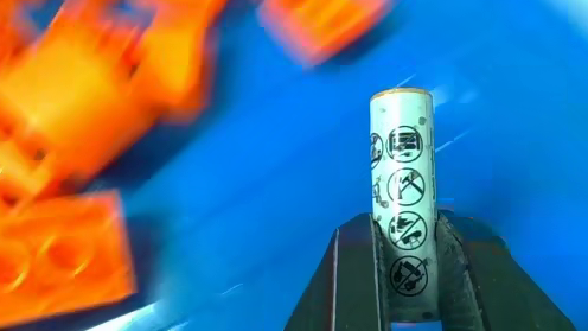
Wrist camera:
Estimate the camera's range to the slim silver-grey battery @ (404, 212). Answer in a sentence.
The slim silver-grey battery @ (404, 212) is at a depth of 9.2 cm.
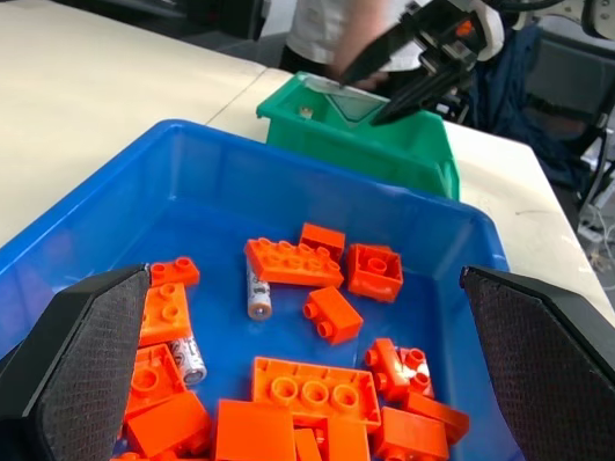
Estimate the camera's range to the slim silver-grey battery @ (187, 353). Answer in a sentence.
The slim silver-grey battery @ (187, 353) is at a depth of 21.8 cm.
